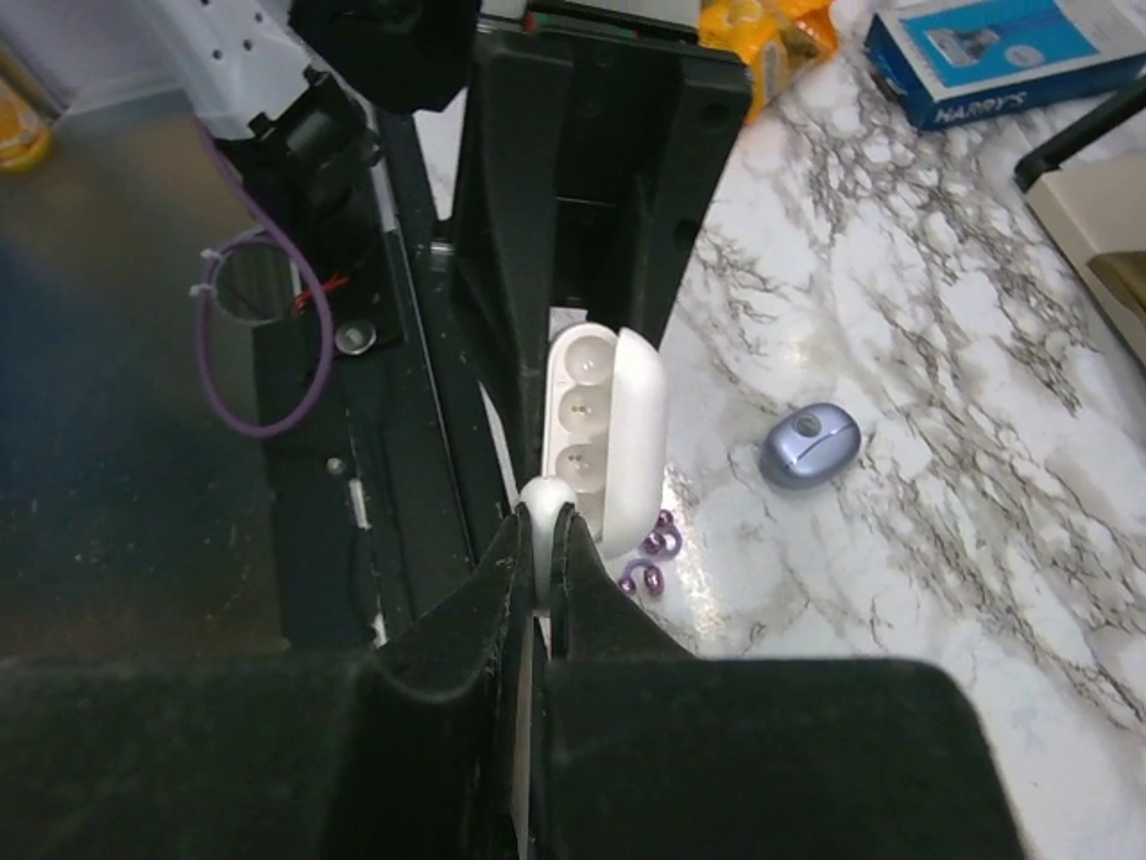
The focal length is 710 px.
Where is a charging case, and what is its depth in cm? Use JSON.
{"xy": [606, 395], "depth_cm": 20.3}
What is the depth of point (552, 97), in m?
0.18
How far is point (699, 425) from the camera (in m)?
0.48
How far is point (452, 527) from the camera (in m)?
0.46
